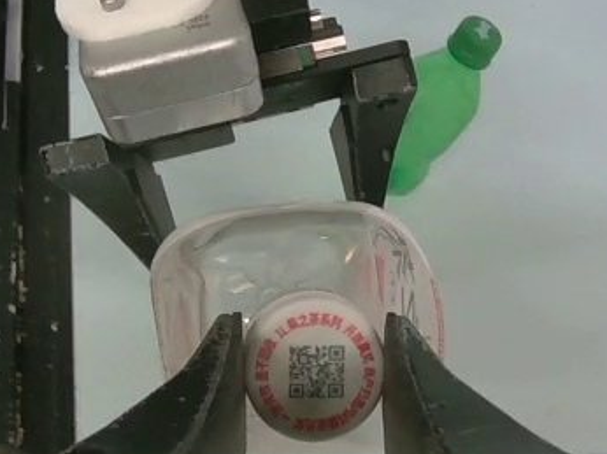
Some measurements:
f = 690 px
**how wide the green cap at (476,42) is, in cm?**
2.8

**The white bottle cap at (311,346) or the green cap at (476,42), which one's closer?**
white bottle cap

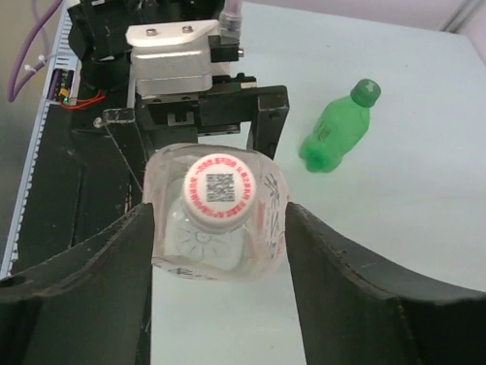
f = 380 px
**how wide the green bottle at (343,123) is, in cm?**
5.7

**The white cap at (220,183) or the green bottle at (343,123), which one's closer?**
white cap

